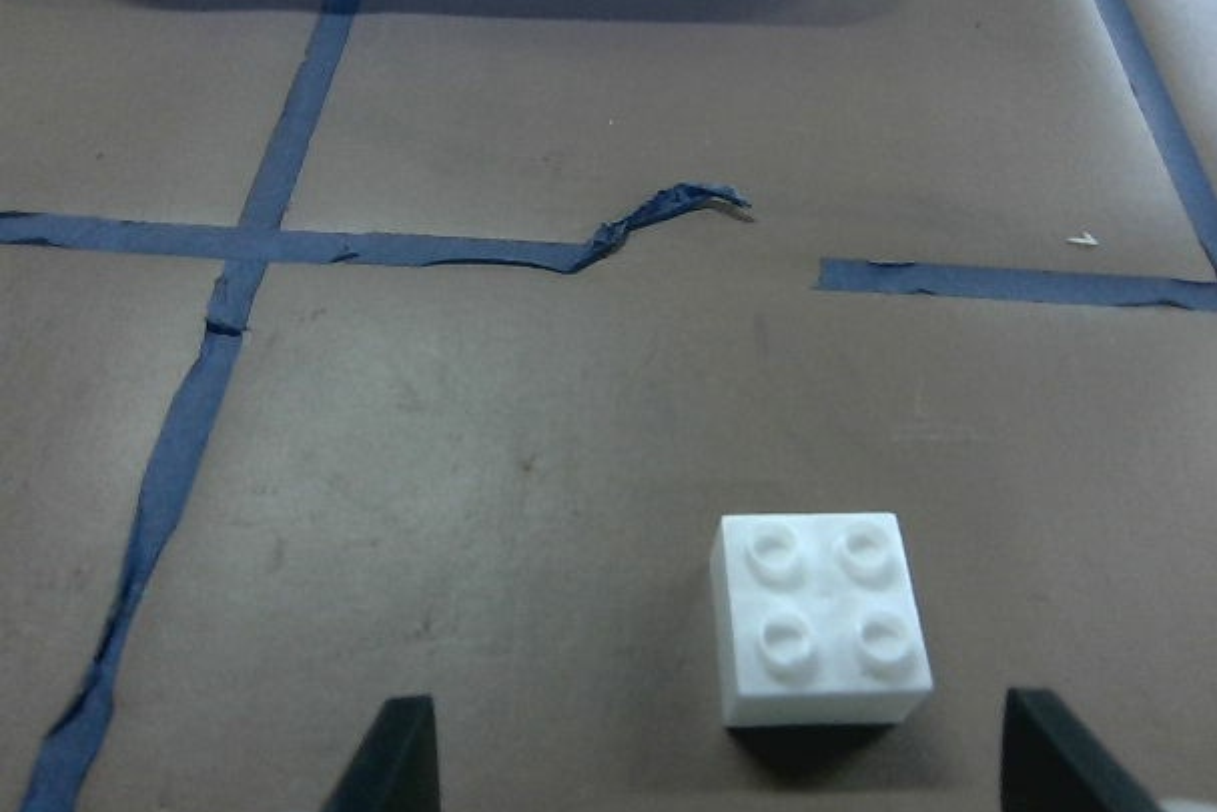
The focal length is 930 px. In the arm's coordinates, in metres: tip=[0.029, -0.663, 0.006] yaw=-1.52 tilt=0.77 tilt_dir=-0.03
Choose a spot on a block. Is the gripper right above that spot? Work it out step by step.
Block: pixel (823, 618)
Spot straight below the gripper: (714, 716)
Offset right in the image ≈ 0.017 m
Offset up in the image ≈ 0.010 m
Image right, in the arm's axes = (cos(yaw), sin(yaw)) = (cos(-1.52), sin(-1.52)) = (0.051, -0.999)
Image up, in the arm's axes = (-sin(yaw), cos(yaw)) = (0.999, 0.051)
Move = offset right × image right + offset up × image up = 0.017 × (0.051, -0.999) + 0.010 × (0.999, 0.051) = (0.011, -0.016) m
New position = tip + move = (0.029, -0.663) + (0.011, -0.016) = (0.040, -0.679) m
Length of the move = √(0.011² + (-0.016)²) = 0.019 m
Lined up (within 0.02 m)? 0.019 < 0.02, so yes
